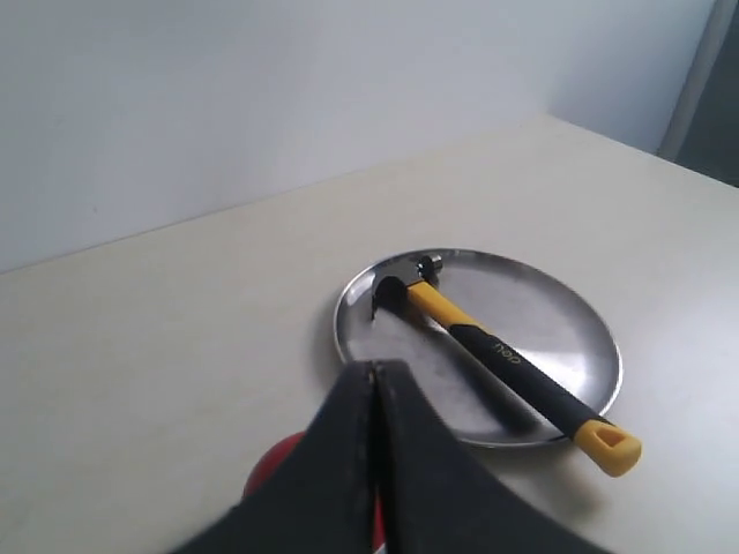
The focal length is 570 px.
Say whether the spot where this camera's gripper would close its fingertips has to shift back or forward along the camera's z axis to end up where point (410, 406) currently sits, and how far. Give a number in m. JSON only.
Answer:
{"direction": "back", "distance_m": 0.026}

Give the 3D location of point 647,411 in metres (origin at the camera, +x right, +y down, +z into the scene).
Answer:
(0.228, 0.130, 0.467)

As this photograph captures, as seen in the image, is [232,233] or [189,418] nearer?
[189,418]

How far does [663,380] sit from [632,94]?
0.799m

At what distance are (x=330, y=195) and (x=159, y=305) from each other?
27.0 centimetres

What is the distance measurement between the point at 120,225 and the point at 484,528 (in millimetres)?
633

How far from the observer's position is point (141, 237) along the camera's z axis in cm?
61.8

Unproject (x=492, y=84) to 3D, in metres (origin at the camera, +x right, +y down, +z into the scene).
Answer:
(0.189, -0.253, 0.866)

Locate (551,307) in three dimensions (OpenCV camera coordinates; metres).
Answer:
(0.180, 0.055, 0.560)

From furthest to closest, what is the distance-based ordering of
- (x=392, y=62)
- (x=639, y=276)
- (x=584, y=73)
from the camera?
(x=584, y=73) → (x=392, y=62) → (x=639, y=276)

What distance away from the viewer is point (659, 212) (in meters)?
0.746

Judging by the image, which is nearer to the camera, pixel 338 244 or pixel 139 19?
pixel 139 19

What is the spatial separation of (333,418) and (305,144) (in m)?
0.647

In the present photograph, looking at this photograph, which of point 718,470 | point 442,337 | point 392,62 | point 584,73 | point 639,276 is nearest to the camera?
point 718,470

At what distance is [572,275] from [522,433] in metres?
0.237

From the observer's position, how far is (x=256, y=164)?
68.5 centimetres

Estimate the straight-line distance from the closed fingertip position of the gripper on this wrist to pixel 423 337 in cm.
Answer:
40.1

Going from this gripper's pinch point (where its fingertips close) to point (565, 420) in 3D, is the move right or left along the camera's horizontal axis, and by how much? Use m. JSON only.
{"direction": "right", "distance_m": 0.141}

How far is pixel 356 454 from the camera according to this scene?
0.265 feet

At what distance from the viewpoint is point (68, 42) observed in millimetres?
500

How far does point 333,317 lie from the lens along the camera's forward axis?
0.534 metres

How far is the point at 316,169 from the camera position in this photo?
0.746 meters

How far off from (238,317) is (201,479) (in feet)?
0.537

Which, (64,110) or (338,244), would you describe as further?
(338,244)

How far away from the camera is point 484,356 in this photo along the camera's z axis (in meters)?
0.472

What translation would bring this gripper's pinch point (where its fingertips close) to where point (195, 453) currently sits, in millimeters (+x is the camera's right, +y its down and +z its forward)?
(-124, 111, 287)

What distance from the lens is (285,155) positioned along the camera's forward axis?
704mm
